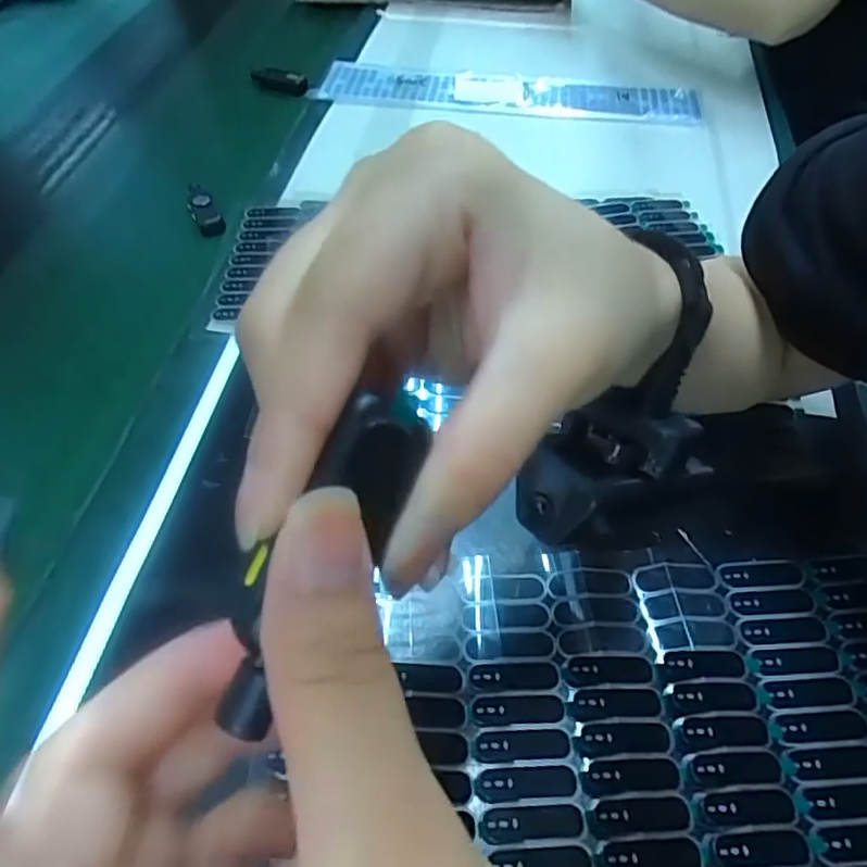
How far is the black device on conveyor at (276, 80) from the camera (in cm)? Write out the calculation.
Endpoints: (250, 74), (308, 88)
Real size ≈ 5.6 cm
Apparent size = √((308 - 250)² + (88 - 74)²) = 60 px
Focal length ≈ 640 px
Distance from the camera = focal length × real size / apparent size = 640 × 5.6 / 60 = 59.7 cm
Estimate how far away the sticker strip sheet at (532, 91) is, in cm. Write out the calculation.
Endpoints: (323, 81), (701, 109)
Real size ≈ 33.0 cm
Apparent size = √((701 - 323)² + (109 - 81)²) = 379 px
Distance from the camera = focal length × real size / apparent size = 640 × 33.0 / 379 = 55.7 cm
